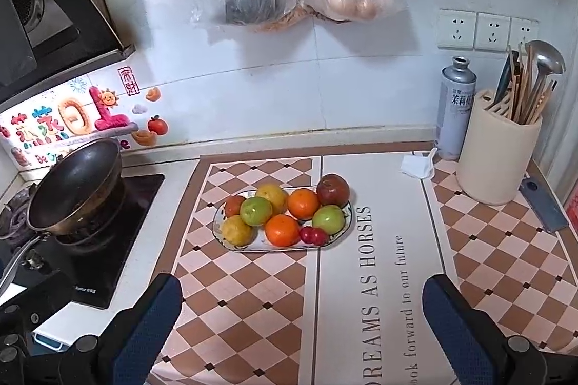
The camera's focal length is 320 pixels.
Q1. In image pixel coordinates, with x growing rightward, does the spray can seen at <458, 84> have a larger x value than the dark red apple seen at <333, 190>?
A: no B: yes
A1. B

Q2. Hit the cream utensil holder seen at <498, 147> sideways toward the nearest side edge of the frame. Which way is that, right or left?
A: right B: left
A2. A

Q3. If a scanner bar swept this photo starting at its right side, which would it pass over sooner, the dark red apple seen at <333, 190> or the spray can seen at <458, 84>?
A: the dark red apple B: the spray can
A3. B

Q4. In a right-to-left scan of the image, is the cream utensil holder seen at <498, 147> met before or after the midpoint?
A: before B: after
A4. A

